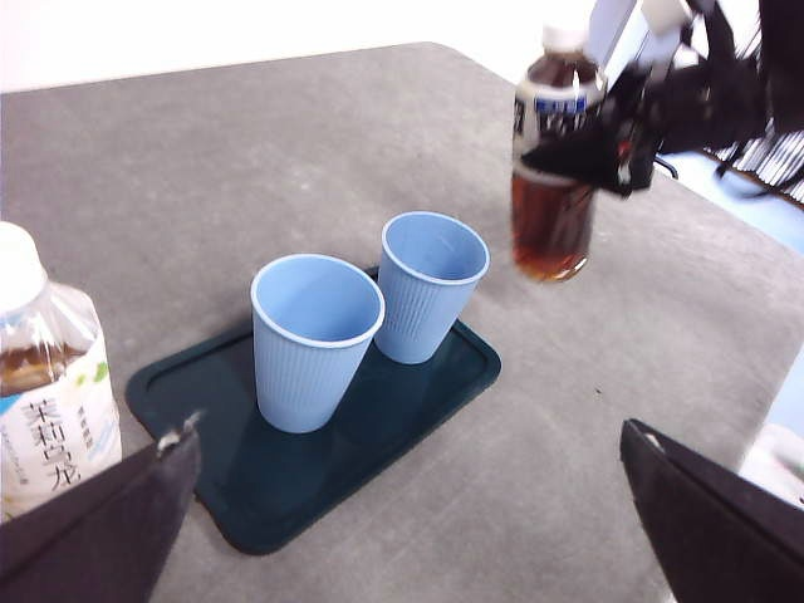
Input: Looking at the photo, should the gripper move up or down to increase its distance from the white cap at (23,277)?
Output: Down.
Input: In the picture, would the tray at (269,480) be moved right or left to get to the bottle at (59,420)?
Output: Left.
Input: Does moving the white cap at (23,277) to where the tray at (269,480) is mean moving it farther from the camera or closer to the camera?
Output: Farther.
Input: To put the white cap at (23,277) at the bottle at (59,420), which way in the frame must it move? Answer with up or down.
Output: Down.
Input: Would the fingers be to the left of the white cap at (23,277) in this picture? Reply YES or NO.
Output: NO.
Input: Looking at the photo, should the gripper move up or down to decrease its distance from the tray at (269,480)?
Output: Down.
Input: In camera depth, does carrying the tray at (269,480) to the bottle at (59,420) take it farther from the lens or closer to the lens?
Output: Closer.
